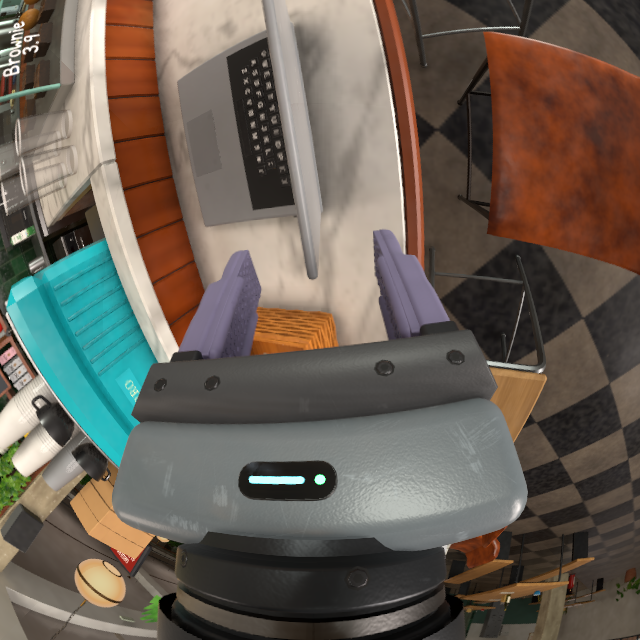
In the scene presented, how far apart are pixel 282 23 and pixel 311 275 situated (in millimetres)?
165

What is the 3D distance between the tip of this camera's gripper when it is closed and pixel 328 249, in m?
0.233

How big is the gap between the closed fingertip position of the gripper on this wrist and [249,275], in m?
0.036

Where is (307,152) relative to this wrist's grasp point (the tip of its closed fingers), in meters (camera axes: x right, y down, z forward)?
(-0.006, -0.097, 0.038)

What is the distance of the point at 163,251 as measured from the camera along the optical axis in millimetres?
436

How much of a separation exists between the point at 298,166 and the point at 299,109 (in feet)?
0.290

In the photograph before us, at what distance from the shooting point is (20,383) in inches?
52.95

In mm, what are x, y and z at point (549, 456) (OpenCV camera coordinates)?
(1713, 1019, 1378)

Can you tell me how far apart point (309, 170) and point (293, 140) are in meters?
0.082

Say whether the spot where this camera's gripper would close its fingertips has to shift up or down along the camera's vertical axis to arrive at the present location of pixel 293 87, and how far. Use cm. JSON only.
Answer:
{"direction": "up", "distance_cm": 10.7}

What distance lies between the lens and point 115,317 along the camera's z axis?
42.5 cm

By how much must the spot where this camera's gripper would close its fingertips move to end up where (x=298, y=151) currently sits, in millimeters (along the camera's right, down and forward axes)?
(-6, -45, -39)

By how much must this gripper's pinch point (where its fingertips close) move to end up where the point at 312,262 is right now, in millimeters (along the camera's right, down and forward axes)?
(0, 4, -13)

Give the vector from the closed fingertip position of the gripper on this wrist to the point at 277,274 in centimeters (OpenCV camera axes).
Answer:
(-6.5, -4.0, 28.6)

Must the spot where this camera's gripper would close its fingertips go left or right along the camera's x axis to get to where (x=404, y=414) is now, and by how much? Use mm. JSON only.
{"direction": "right", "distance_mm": 21}

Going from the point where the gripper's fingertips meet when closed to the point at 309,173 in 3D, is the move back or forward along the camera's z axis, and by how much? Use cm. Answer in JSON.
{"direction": "forward", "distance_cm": 2.8}

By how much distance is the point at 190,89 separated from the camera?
0.965 feet

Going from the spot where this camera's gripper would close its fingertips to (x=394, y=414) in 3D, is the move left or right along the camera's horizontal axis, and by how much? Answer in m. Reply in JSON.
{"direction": "right", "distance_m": 0.019}

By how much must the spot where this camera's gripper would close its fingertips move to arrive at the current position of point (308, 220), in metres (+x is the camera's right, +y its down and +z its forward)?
(-0.002, -0.015, -0.023)

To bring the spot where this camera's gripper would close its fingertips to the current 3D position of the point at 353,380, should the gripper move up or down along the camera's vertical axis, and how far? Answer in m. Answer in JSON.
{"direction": "down", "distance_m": 0.046}
